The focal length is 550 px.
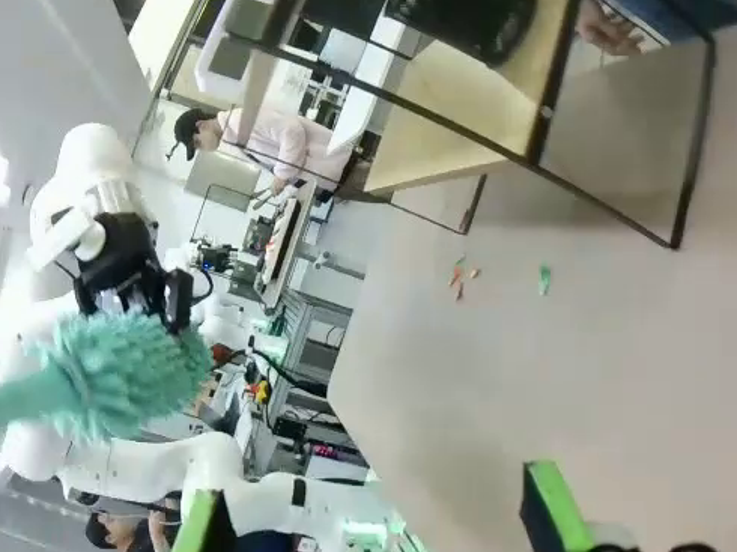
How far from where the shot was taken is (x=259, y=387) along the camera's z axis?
2.114 meters

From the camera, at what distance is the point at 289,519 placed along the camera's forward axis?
2.809ft

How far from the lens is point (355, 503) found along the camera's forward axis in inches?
35.54

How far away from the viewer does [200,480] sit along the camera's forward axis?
32.88 inches

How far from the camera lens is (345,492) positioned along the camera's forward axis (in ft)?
3.008

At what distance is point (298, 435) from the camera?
2192mm
